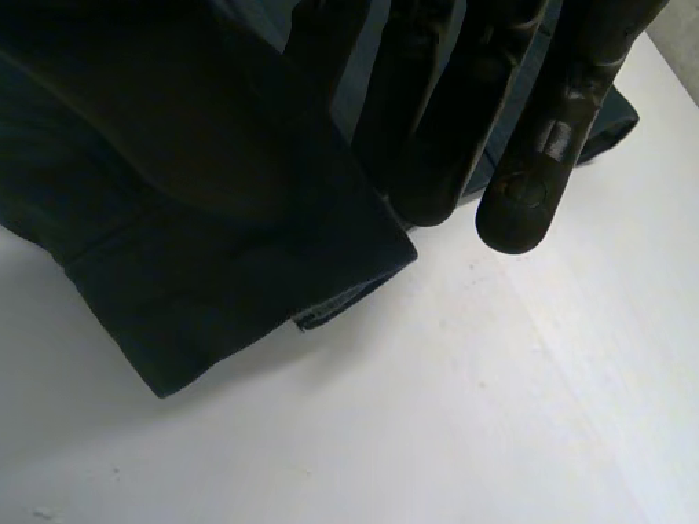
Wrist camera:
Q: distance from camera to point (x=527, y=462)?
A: 0.216 m.
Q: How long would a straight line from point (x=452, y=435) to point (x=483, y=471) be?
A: 0.018 m.
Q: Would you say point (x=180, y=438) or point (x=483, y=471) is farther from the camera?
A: Point (x=483, y=471).
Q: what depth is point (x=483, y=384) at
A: 0.218 m.
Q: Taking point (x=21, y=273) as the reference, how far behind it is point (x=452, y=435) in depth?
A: 0.054 m.
